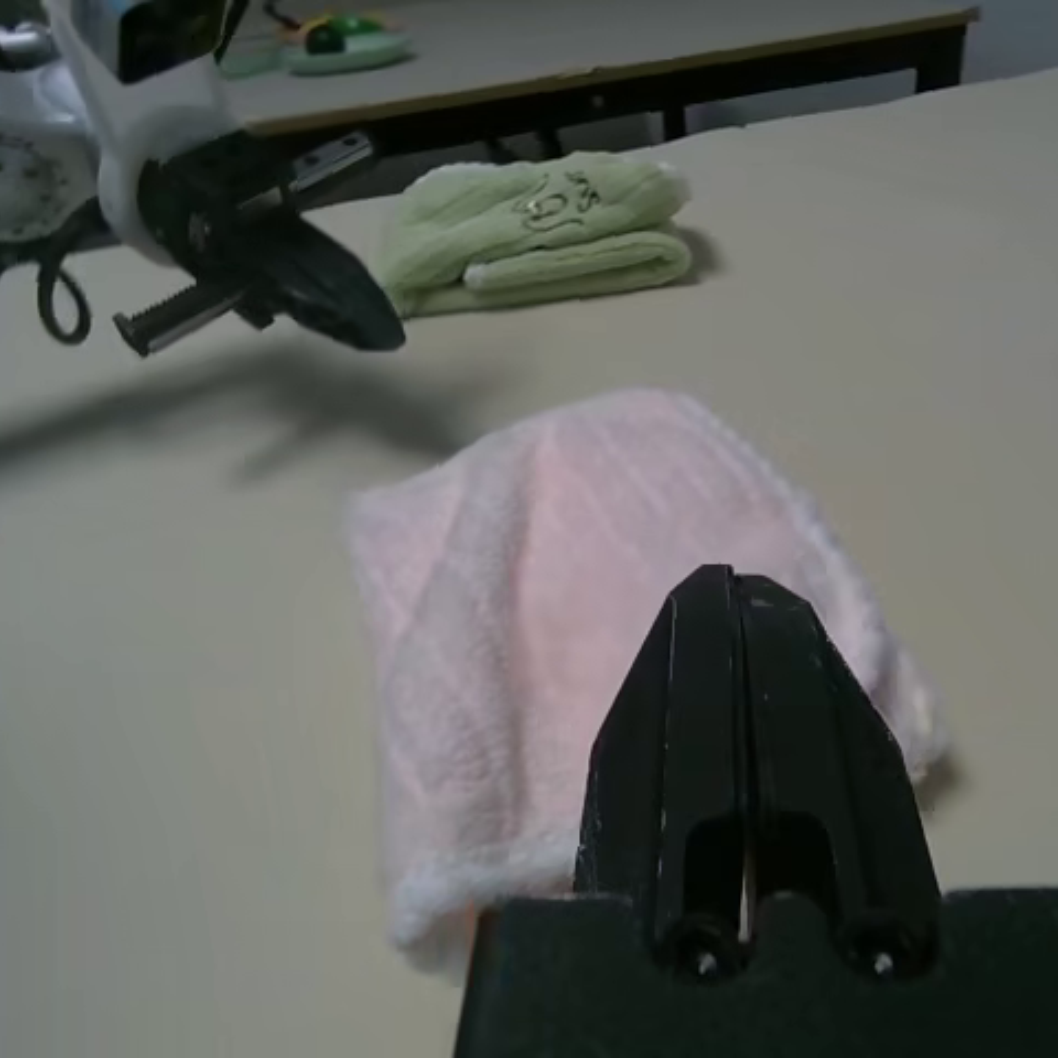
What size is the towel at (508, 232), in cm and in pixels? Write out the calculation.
Physical size ≈ 16.4 cm
Edges: (382, 245), (671, 216)
Size in pixels = √((671 - 382)² + (245 - 216)²) = 290 px
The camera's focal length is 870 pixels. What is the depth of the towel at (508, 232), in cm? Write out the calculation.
Distance = focal length × physical size / size in pixels = 870 × 16.4 / 290 = 49.2 cm
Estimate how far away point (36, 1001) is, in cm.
17.9
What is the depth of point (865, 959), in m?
0.067
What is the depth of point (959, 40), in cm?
128.9
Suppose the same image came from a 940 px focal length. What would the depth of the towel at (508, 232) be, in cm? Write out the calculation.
Distance = focal length × physical size / size in pixels = 940 × 16.4 / 290 = 53.2 cm
